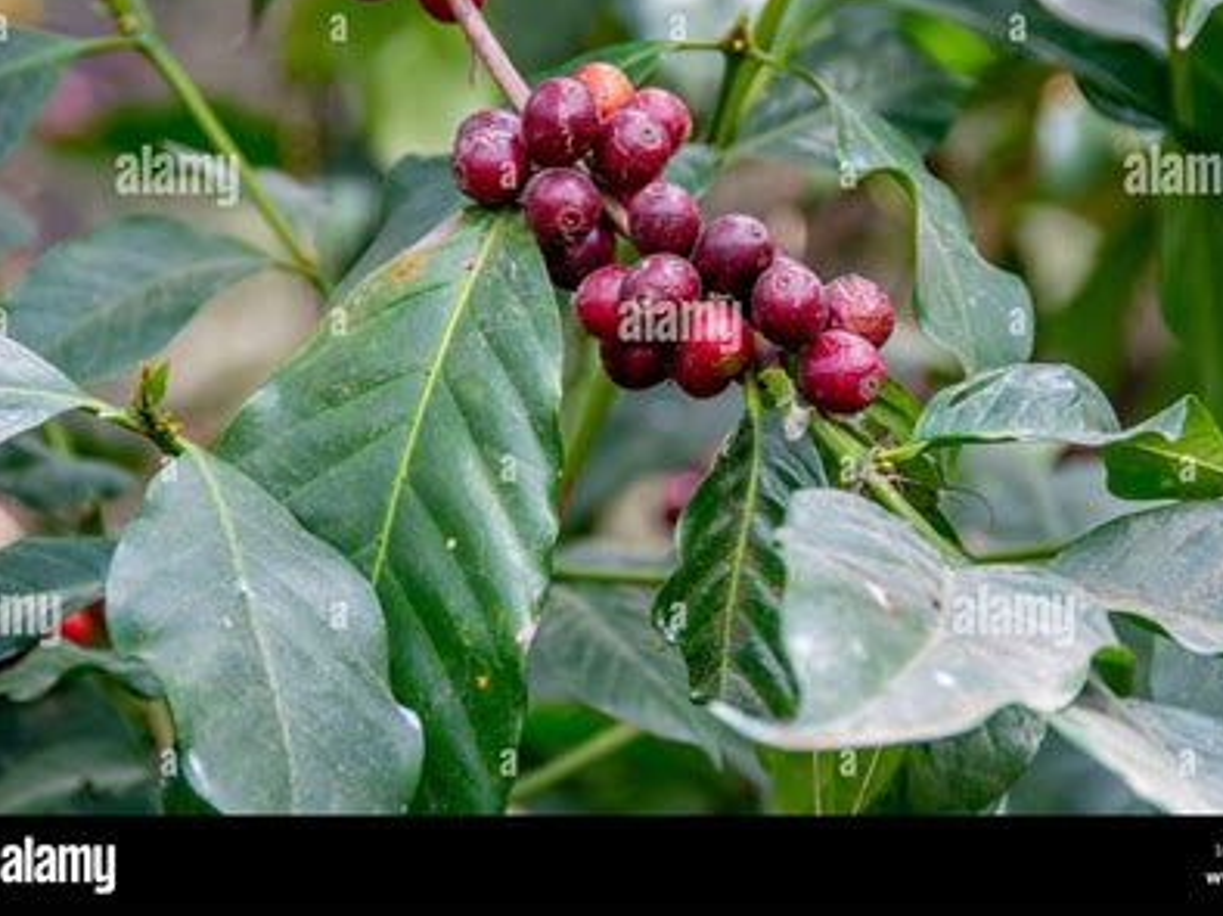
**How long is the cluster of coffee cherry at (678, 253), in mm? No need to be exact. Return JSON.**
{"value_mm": 75}

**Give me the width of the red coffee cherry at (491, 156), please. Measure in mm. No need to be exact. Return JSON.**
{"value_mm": 15}

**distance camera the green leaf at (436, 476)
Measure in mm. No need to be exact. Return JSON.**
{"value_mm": 529}

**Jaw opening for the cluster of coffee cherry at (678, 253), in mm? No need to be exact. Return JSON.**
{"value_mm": 36}

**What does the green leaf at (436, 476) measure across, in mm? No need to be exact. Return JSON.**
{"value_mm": 51}

